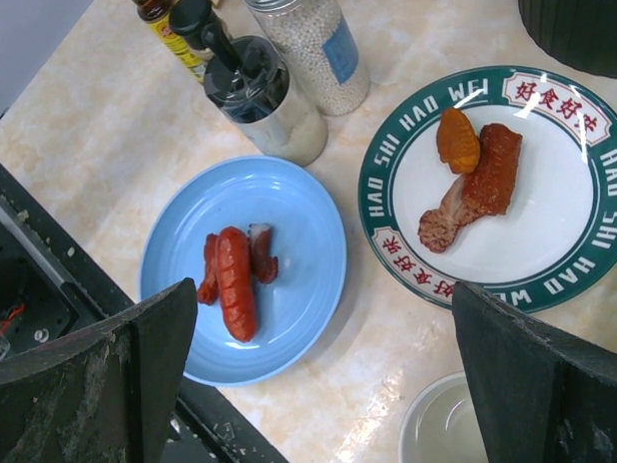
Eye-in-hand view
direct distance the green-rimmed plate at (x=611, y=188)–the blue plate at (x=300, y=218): 239 mm
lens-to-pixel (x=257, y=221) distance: 400 mm
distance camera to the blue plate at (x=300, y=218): 382 mm
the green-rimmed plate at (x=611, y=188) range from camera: 289 mm
